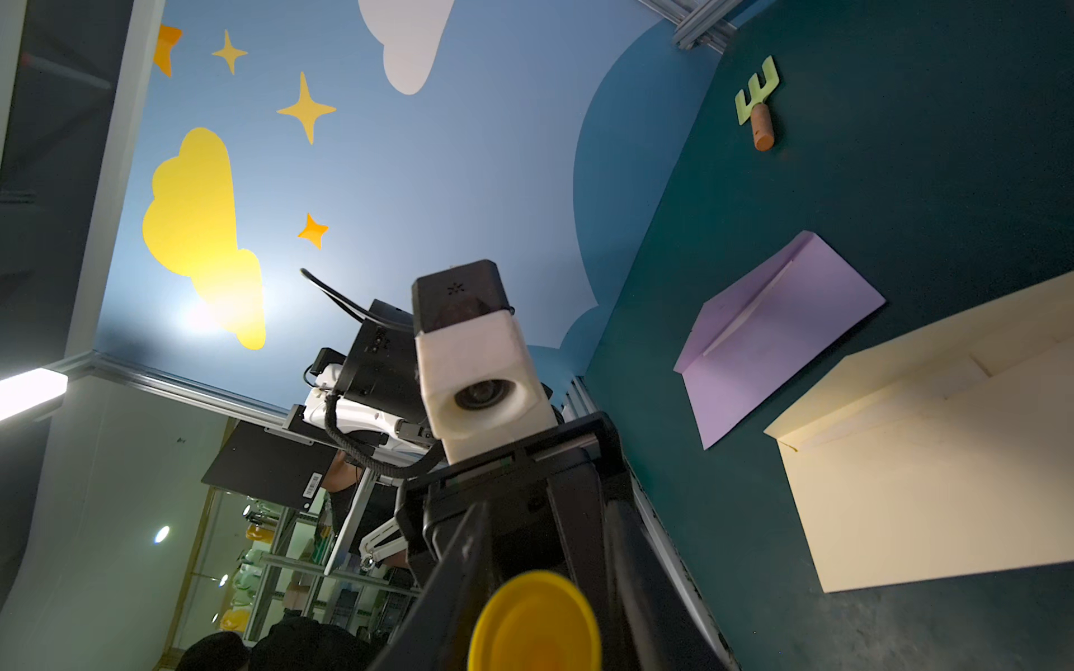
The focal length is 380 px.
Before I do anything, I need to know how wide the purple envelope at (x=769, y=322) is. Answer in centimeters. 10.9 cm
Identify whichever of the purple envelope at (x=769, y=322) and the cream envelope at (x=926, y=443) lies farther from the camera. The purple envelope
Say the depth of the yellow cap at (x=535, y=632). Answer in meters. 0.075 m
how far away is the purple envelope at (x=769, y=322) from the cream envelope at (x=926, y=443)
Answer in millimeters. 167 mm
